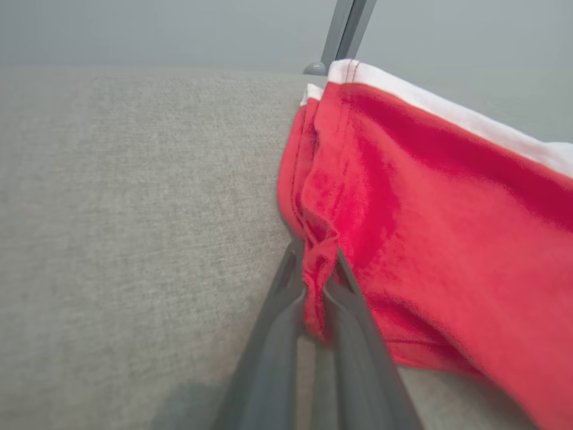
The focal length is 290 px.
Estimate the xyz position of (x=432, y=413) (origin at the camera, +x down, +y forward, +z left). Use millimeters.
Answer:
(56, 79, -41)

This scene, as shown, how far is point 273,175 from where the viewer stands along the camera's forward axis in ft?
0.42

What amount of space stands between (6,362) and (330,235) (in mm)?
89

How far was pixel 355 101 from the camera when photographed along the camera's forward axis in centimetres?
15.4

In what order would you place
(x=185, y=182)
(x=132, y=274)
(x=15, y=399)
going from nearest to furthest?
(x=15, y=399) → (x=132, y=274) → (x=185, y=182)

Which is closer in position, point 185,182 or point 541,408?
point 541,408

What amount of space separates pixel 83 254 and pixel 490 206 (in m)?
0.16

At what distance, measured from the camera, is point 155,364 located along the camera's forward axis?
8.0cm

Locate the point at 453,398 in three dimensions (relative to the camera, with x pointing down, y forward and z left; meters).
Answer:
(0.054, 0.081, -0.049)

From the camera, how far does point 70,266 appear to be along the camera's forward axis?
92 mm

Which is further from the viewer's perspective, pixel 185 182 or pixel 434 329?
pixel 185 182

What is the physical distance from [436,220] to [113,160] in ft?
0.42

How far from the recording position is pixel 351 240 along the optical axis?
10.5 cm

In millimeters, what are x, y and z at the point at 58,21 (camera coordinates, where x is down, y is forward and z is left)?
(-225, 351, 266)

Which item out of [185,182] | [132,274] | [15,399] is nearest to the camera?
[15,399]

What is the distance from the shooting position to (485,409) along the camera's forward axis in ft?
0.26

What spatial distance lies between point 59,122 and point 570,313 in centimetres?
22.1

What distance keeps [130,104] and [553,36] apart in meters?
0.85

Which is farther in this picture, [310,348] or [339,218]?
[339,218]

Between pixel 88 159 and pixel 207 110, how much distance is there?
59mm

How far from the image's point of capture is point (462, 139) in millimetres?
139

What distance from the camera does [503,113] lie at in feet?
0.77

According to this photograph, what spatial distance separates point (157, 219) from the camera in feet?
0.35
